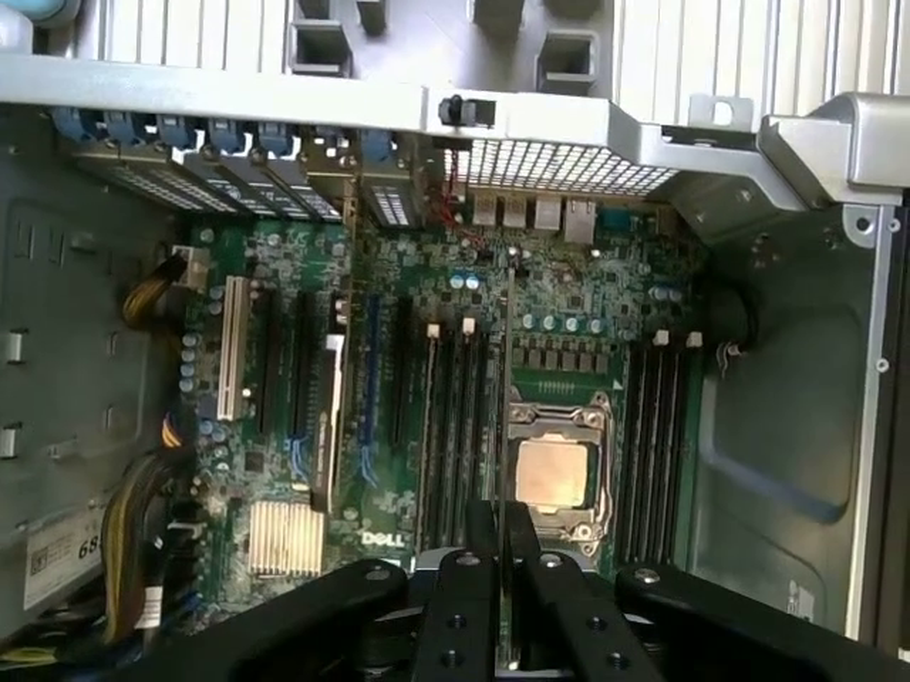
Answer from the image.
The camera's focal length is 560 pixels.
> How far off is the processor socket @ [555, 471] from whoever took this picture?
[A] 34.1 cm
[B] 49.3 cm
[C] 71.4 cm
A
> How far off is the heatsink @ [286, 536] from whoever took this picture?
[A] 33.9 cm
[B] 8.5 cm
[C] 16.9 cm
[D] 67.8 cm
A
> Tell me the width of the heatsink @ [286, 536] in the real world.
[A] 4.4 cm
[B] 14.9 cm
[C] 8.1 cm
A
